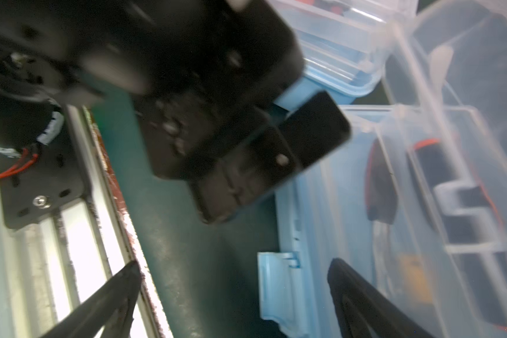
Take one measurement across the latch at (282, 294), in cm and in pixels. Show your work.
True size ≈ 4.1 cm
Opposite edges: (259, 296), (304, 293)
Size in the image = sqrt((304 - 259)^2 + (296 - 293)^2) = 45 px
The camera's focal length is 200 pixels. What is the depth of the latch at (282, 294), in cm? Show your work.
Distance from the camera = focal length * true size / size in the image = 200 * 4.1 / 45 = 18.2 cm
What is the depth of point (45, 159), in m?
0.20
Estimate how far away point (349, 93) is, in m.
0.20
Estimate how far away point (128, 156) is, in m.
0.23
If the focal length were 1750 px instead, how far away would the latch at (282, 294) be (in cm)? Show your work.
Distance from the camera = focal length * true size / size in the image = 1750 * 4.1 / 45 = 159.4 cm
